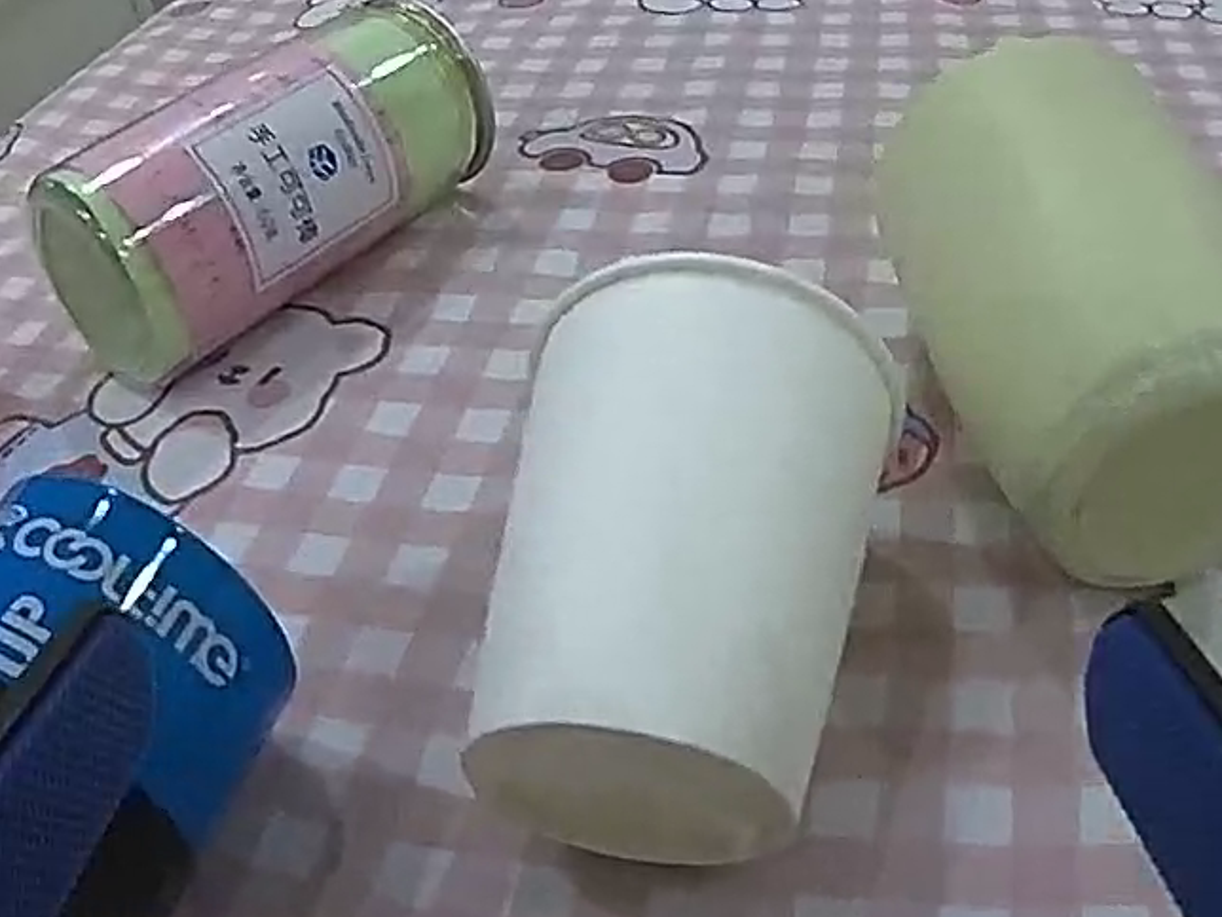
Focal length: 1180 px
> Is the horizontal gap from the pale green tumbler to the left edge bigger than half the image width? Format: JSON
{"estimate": "yes"}
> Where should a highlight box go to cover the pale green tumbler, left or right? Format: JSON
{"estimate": "right"}
